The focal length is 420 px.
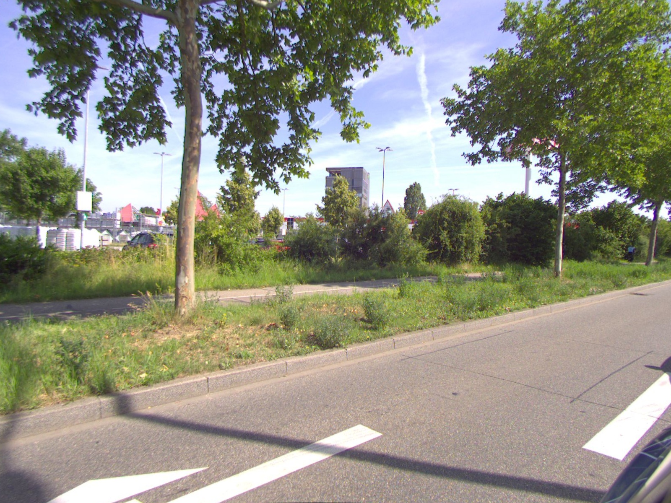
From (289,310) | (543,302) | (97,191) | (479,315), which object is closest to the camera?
(289,310)

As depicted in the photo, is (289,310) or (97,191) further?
(97,191)

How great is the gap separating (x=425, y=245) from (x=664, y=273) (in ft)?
34.2

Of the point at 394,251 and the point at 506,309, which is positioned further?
the point at 394,251

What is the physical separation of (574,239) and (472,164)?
79.0 feet

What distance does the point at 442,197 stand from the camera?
24.3m

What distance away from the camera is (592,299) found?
1229 centimetres

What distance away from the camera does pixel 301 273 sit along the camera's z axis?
598 inches

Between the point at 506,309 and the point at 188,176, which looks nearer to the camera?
the point at 188,176

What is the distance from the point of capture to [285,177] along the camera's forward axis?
881cm

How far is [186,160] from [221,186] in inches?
755

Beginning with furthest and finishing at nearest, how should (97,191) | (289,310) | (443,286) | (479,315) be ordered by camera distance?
(97,191), (443,286), (479,315), (289,310)

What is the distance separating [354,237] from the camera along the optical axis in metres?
20.2

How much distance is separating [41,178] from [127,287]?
22279mm

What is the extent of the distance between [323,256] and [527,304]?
931 centimetres

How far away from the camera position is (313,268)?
16997mm

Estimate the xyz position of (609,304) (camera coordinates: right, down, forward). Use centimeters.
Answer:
(742, 137, 1163)

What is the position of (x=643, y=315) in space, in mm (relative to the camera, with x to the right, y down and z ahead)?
(6979, 1393, 9780)

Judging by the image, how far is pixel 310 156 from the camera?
26.0 ft

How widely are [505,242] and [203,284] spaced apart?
21.4 metres

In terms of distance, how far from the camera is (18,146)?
90.2 ft

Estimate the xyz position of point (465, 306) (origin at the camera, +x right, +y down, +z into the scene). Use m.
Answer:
(2.60, 1.05, 8.49)

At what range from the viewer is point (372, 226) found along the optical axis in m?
19.8
